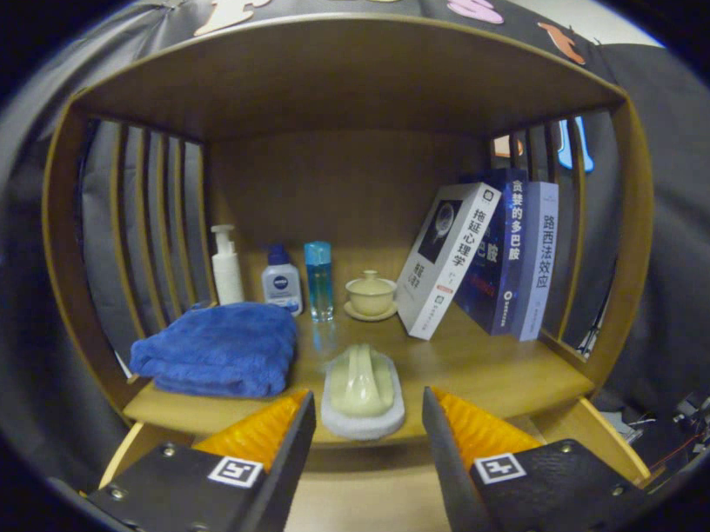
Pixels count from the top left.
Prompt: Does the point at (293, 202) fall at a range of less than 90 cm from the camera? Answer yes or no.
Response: yes

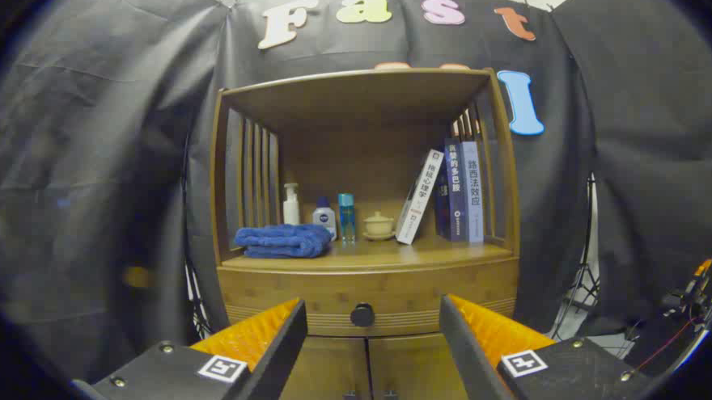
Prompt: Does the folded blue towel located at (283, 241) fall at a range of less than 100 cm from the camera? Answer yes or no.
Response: yes

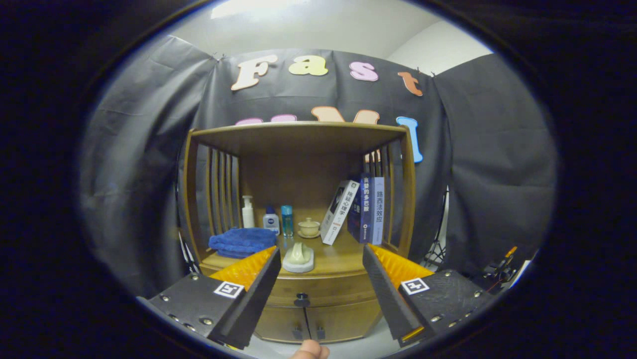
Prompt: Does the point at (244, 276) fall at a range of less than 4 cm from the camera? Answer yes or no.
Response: no

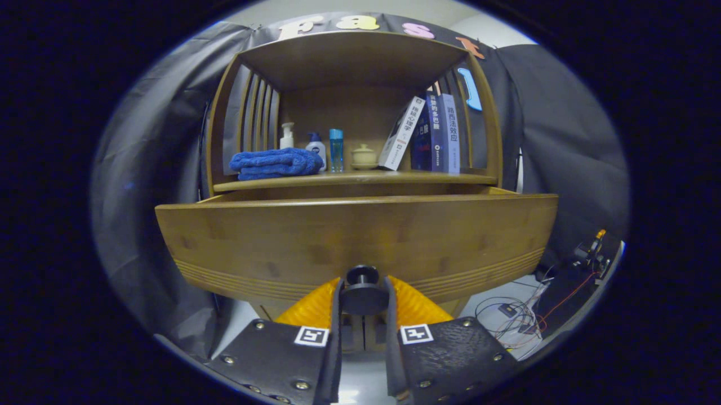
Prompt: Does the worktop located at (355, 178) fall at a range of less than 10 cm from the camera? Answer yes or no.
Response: no

